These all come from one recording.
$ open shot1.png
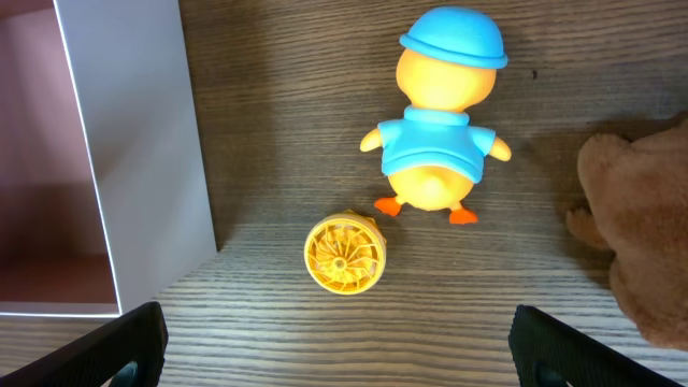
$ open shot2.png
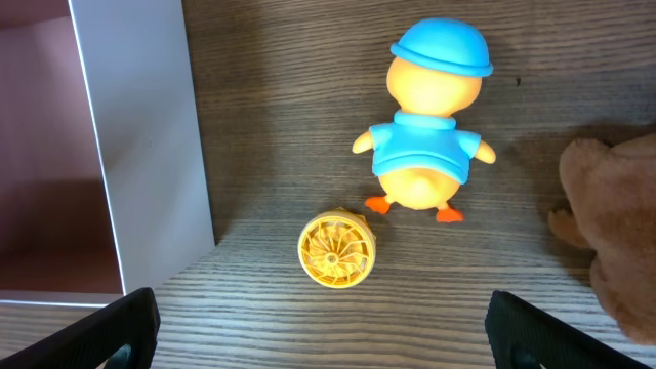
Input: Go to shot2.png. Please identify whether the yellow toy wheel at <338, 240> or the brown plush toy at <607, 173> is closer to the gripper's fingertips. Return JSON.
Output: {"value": "yellow toy wheel"}
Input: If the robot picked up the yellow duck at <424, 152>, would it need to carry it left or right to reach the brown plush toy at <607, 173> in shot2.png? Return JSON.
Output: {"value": "right"}
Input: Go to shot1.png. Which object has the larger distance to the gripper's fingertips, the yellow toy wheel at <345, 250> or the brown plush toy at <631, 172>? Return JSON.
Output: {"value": "brown plush toy"}
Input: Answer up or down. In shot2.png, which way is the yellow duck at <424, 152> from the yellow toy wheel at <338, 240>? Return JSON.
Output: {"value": "up"}
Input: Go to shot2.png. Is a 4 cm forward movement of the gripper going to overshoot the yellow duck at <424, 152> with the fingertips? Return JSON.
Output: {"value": false}
